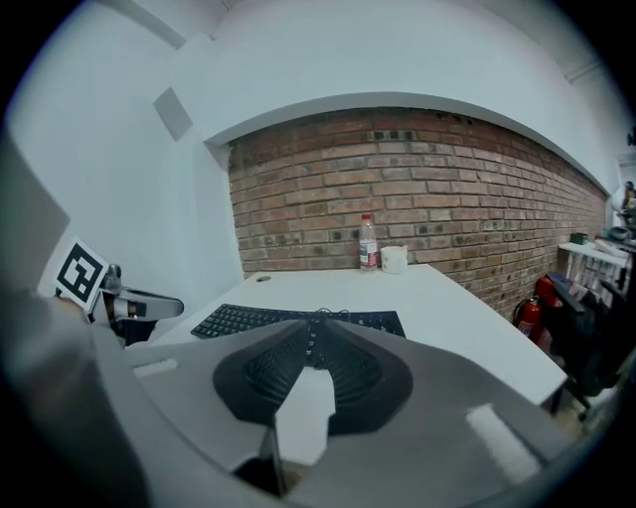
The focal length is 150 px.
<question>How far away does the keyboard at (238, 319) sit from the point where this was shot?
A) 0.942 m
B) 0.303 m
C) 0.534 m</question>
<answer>B</answer>
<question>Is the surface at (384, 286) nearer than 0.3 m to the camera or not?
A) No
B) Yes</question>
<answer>A</answer>
